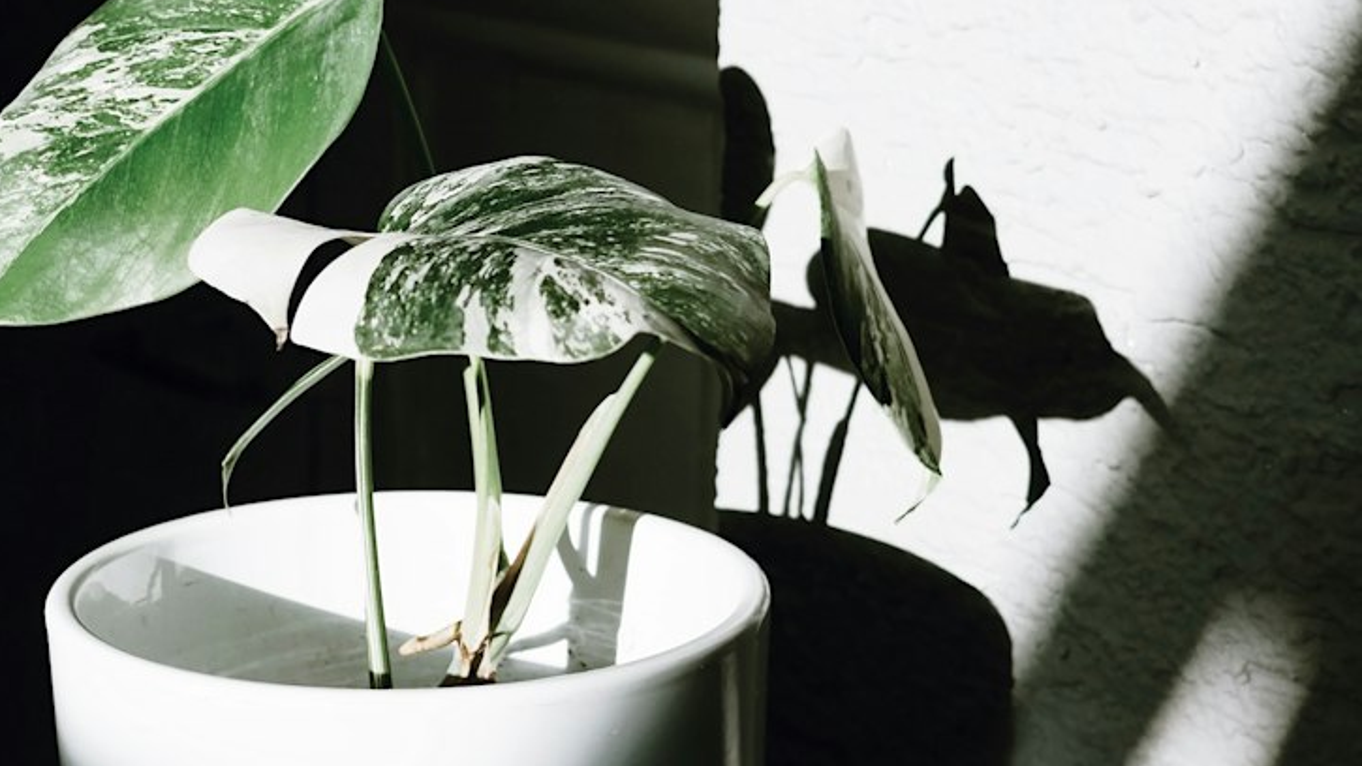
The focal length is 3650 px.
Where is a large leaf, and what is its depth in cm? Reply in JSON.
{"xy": [506, 271], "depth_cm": 70.4}
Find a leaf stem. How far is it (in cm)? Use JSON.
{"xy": [369, 532], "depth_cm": 83.3}
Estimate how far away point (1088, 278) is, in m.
0.92
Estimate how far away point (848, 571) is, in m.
0.99
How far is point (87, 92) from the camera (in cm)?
81.5
